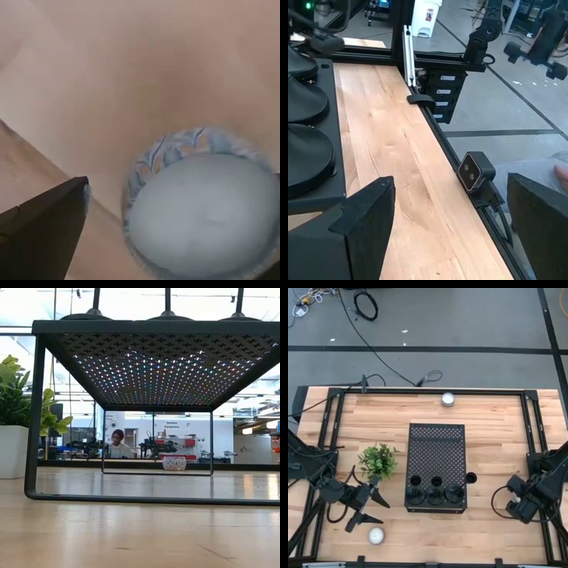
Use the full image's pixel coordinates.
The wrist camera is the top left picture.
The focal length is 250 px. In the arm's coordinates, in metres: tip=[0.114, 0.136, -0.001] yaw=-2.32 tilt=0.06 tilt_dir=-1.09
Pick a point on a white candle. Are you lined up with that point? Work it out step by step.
White candle: at (204, 206)
Spot straight below the gripper: (182, 182)
Error right in the image: about 0.005 m
Error up in the image: about 0.003 m
Image right, in the arm's axes = (cos(yaw), sin(yaw)) = (cos(-2.32), sin(-2.32)) = (-0.681, -0.732)
Image up, in the arm's axes = (-sin(yaw), cos(yaw)) = (0.732, -0.681)
Move = error right * image right + error up * image up = 0.005 * (-0.681, -0.732) + 0.003 * (0.732, -0.681) = (-0.001, -0.006) m
New position = tip + move = (0.114, 0.136) + (-0.001, -0.006) = (0.113, 0.130) m
Length of the move = sqrt((-0.001)^2 + (-0.006)^2) = 0.006 m
Lined up (within 0.02 m)? 0.006 < 0.02, so yes
